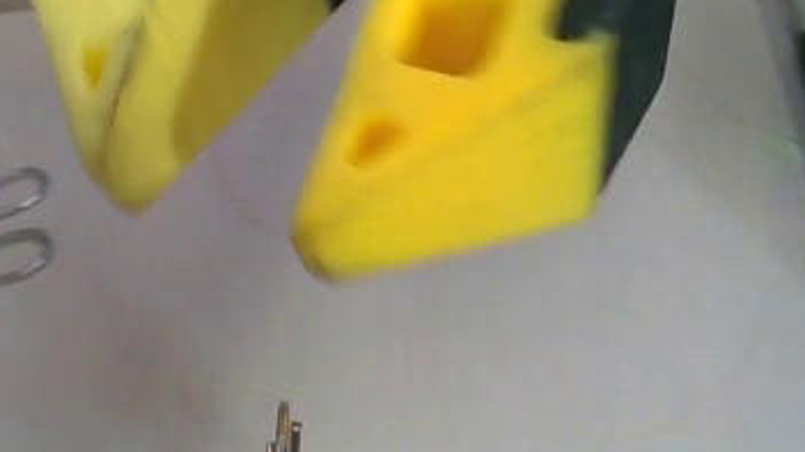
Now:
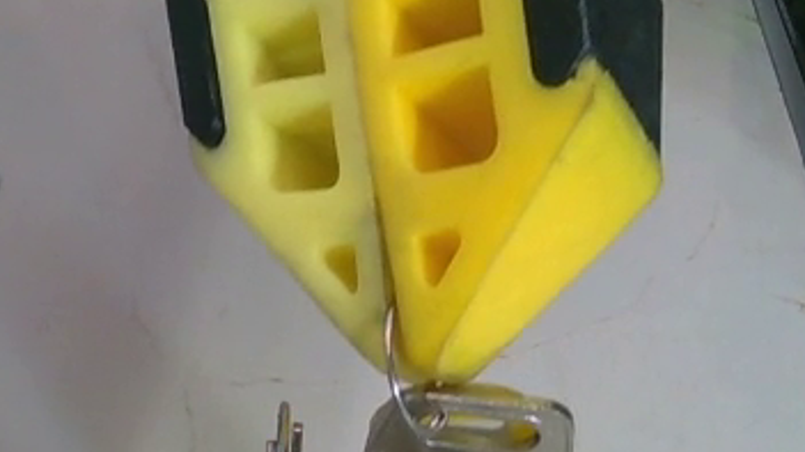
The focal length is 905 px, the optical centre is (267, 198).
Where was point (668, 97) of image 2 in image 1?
[711, 216]
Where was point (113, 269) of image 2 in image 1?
[163, 347]
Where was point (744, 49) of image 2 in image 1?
[786, 172]
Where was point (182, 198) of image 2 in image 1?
[232, 280]
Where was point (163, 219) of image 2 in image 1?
[213, 300]
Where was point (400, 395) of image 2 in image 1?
moved
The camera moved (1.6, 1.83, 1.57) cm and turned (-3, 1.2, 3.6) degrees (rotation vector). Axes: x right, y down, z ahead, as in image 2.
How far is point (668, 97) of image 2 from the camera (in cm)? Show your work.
Match in image 1: (711, 216)
Lens distortion: small
Without the rotation = (711, 216) rotated by (3, -1.2, -3.6) degrees = (687, 142)
Shift in y = 142 - 97 = 45 px
Pixels from centre = 142 - 198 = -56 px
Depth = (focal length · move down - pixels from centre · move ahead) / shift = (905 · 1.83 - (-56) · 1.57) / 45 = (1656.15 - (-87.92)) / 45 = 1744.07 / 45 = 38.8 cm
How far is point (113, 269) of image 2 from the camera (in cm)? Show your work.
Match in image 1: (163, 347)
Lens distortion: small
Without the rotation = (163, 347) rotated by (3, -1.2, -3.6) degrees = (153, 306)
Shift in x = 153 - 113 = 40 px
Pixels from centre = 153 - 267 = -114 px
Depth = (focal length · move right - pixels from centre · move ahead) / shift = (905 · 1.6 - (-114) · 1.57) / 40 = (1448 - (-178.98)) / 40 = 1626.98 / 40 = 40.7 cm
